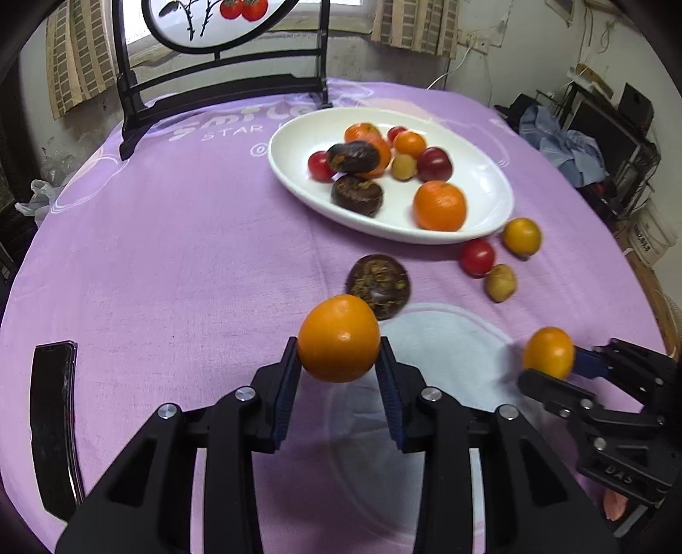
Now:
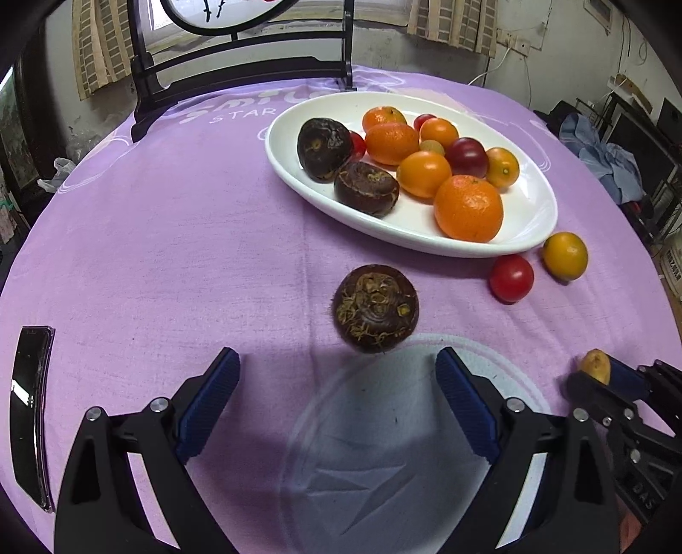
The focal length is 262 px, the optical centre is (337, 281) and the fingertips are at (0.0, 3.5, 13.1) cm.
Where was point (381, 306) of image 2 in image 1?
[385, 283]
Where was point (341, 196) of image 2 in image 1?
[341, 202]
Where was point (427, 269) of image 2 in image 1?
[412, 255]
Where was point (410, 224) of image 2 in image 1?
[396, 221]
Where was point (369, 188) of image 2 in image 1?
[363, 195]
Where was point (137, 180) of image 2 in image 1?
[139, 197]
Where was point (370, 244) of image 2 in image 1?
[365, 240]
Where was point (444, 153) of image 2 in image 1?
[416, 162]
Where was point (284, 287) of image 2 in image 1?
[304, 278]
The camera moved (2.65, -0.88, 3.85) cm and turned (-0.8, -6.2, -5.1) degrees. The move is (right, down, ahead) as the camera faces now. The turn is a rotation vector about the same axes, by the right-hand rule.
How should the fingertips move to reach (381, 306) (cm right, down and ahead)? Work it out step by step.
In image 1: (385, 283)
Lens distortion: small
Without the rotation = (385, 283) rotated by (0.8, 6.2, 5.1) degrees = (415, 285)
Shift in x = 415 - 381 = 34 px
Pixels from centre = 415 - 337 = 78 px
Depth = (focal length · move right - pixels from centre · move ahead) / shift = (262 · 2.65 - 78 · 3.85) / 34 = (694.3 - 300.3) / 34 = 394 / 34 = 11.6 cm
Right of the camera = (x - centre x) · depth / focal length = (381 - 337) · 11.6 / 262 = 1.9 cm
Down from the camera = (y - centre y) · depth / focal length = (306 - 281) · 11.6 / 262 = 1.1 cm
From the fingertips = (right, down, depth) - fingertips = (1.9, 1.1, 11.6) - (0.0, 3.5, 13.1) = (1.9, -2.4, -1.5) cm
Between the fingers? no
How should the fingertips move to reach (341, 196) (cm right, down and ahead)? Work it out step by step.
In image 1: (341, 202)
Lens distortion: small
Without the rotation = (341, 202) rotated by (0.8, 6.2, 5.1) degrees = (377, 199)
Shift in x = 377 - 341 = 36 px
Pixels from centre = 377 - 337 = 40 px
Depth = (focal length · move right - pixels from centre · move ahead) / shift = (262 · 2.65 - 40 · 3.85) / 36 = (694.3 - 154) / 36 = 540.3 / 36 = 15.0 cm
Right of the camera = (x - centre x) · depth / focal length = (341 - 337) · 15.0 / 262 = 0.2 cm
Down from the camera = (y - centre y) · depth / focal length = (196 - 281) · 15.0 / 262 = -4.9 cm
From the fingertips = (right, down, depth) - fingertips = (0.2, -4.9, 15.0) - (0.0, 3.5, 13.1) = (0.2, -8.4, 1.9) cm
Between the fingers? no
